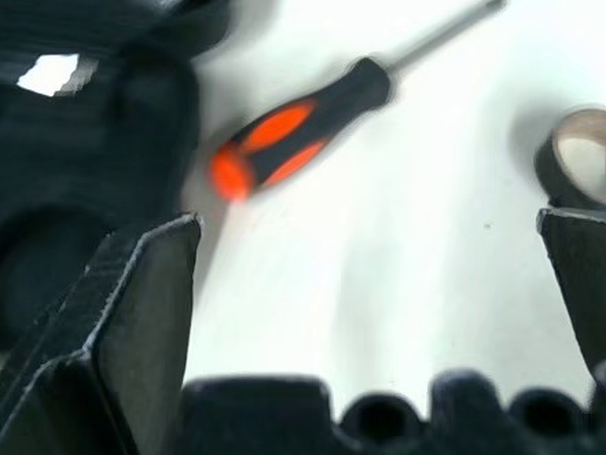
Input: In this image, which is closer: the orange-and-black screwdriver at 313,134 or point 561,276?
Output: Point 561,276
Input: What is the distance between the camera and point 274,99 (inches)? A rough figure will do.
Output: Approximately 10 inches
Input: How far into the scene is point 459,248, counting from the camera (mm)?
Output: Approximately 225 millimeters
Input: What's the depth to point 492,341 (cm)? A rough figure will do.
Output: Approximately 21 centimeters
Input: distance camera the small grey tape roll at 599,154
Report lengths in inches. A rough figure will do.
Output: Approximately 10 inches
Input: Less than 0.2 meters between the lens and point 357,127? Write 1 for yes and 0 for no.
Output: 0
